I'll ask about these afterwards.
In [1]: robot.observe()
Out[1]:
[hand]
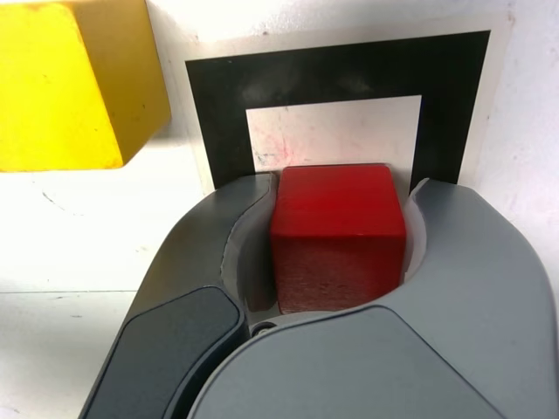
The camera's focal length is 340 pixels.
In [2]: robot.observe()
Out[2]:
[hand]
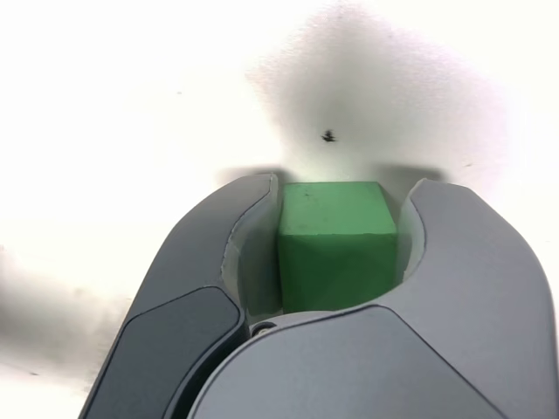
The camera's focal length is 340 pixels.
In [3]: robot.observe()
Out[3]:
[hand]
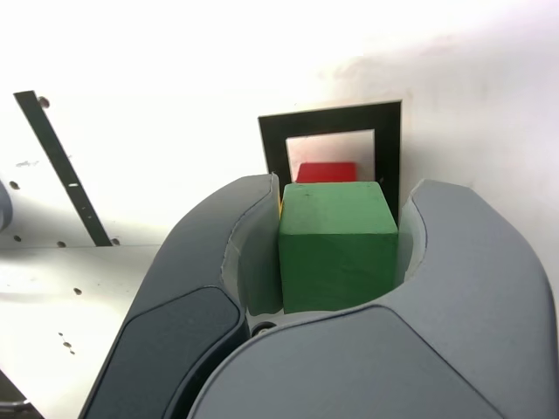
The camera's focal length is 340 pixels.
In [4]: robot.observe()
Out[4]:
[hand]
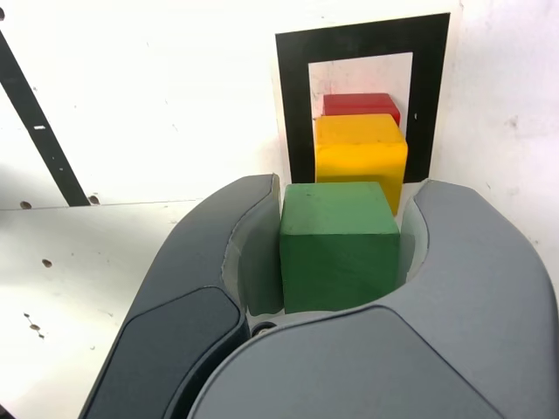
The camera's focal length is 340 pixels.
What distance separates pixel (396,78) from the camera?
20.7 centimeters
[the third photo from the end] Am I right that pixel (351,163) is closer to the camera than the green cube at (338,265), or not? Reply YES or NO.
NO
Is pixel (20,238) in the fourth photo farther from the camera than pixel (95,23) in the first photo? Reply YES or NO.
YES
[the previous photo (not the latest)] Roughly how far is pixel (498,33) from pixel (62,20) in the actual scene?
27.6 centimeters
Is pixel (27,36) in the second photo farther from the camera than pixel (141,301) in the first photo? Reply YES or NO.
YES
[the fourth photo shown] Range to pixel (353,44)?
19.9 centimeters
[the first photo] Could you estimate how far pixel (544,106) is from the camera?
11.6 centimeters
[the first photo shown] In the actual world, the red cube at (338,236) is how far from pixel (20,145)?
9.1 centimeters
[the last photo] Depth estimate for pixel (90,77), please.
22.2 centimeters
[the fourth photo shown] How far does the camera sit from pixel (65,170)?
26.4 centimeters
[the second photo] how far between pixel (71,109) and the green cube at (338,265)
12.8 centimeters
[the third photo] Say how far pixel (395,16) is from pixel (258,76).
9.1 centimeters
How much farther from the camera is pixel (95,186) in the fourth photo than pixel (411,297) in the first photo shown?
20.5 centimeters
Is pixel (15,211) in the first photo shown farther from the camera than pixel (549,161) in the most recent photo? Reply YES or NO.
NO
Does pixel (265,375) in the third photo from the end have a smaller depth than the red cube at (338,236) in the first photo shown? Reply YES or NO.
YES
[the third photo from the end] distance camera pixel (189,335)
6.6 centimeters
